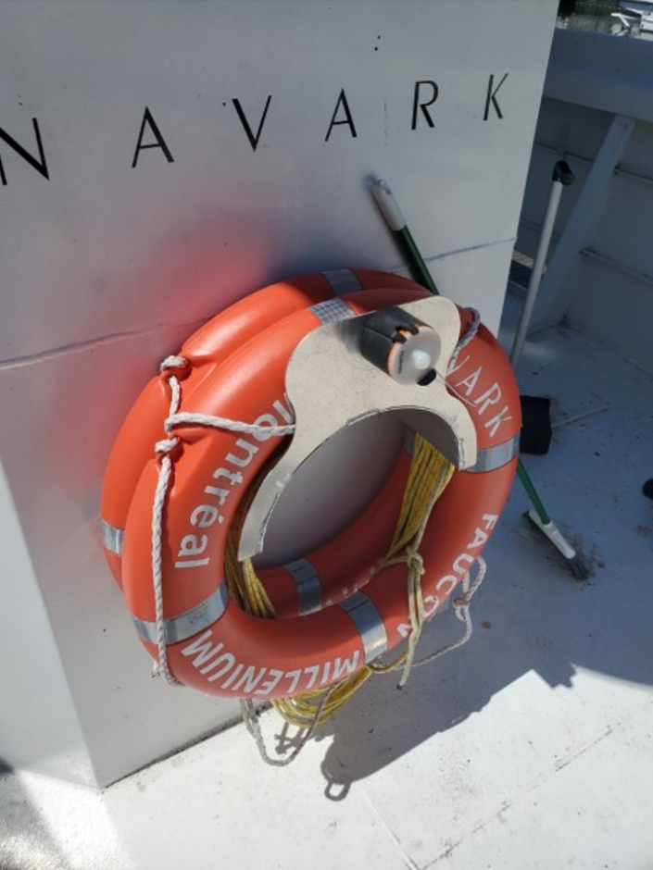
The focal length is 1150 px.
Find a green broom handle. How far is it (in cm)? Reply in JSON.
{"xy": [430, 283], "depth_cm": 204.2}
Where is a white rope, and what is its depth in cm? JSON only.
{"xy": [166, 481], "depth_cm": 171.7}
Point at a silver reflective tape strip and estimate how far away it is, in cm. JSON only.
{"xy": [187, 619], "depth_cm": 184.2}
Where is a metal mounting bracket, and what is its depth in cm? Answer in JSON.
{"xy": [358, 398], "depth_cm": 177.7}
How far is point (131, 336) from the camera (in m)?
1.788
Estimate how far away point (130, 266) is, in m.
1.735
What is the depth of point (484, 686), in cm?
242.9
